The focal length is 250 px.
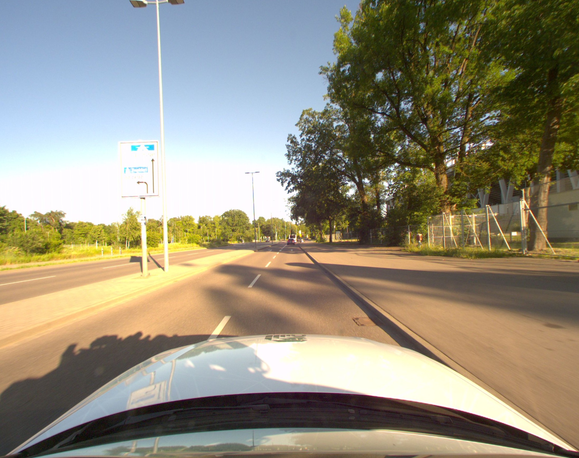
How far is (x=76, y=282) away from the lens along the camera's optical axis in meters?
9.21

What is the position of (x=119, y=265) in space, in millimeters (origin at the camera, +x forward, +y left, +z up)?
(15324, 10592, -2266)

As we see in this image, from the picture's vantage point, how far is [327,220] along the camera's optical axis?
5342 cm

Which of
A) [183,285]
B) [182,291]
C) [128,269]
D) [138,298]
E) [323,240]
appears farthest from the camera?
[323,240]

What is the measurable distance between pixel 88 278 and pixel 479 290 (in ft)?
44.4

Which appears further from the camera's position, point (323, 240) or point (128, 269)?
point (323, 240)

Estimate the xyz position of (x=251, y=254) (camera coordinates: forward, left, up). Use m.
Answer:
(24.86, 3.82, -2.53)

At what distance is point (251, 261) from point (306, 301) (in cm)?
1153

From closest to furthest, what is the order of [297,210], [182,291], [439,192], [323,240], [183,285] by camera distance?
[182,291], [183,285], [439,192], [297,210], [323,240]

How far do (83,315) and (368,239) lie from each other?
34.4 meters

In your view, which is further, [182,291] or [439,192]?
[439,192]

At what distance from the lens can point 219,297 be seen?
260 inches

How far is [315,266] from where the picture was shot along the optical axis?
547 inches

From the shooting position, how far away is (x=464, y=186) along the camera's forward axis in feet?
68.0

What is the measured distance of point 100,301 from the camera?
5.74m

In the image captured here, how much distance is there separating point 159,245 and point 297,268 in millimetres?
41363

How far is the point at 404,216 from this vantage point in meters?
25.2

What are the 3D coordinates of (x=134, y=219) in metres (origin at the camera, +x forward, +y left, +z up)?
(33.50, 21.01, 1.20)

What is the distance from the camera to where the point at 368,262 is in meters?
13.0

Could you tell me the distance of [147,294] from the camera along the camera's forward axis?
6965 millimetres

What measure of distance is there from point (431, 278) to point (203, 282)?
7.54m

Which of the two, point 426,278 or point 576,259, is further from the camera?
point 576,259

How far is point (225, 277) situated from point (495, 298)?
8260mm
